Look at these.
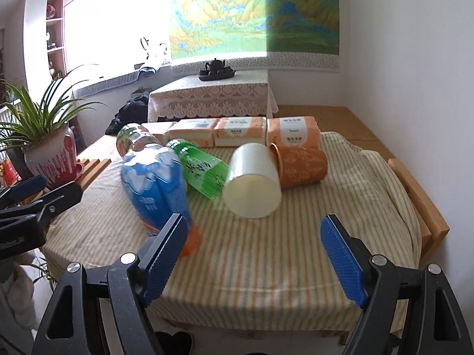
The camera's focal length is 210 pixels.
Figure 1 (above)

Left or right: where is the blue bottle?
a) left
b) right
a
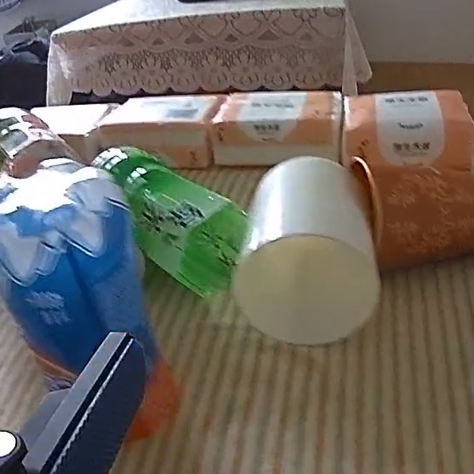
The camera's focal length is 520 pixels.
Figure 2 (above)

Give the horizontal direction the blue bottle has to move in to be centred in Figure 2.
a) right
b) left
a
